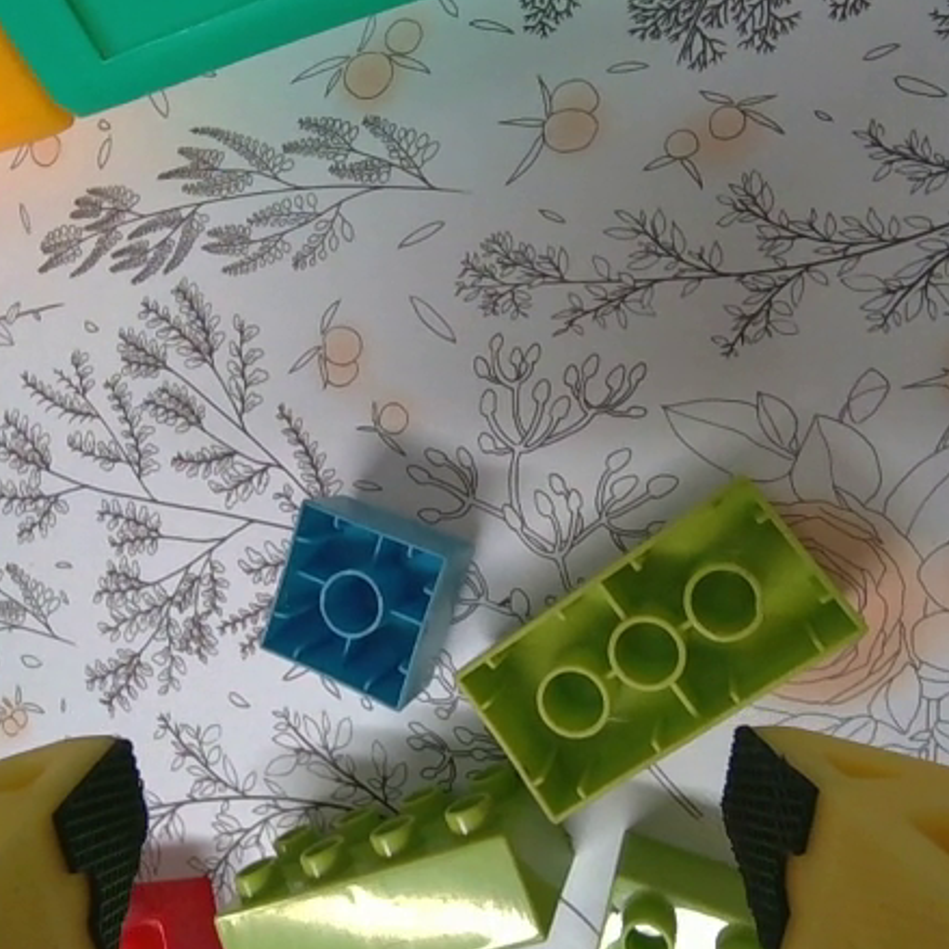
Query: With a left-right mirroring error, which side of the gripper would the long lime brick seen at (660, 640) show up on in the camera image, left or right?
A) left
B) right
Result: A) left
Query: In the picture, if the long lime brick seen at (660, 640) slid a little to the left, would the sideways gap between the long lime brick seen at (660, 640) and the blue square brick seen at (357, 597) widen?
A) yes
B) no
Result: B) no
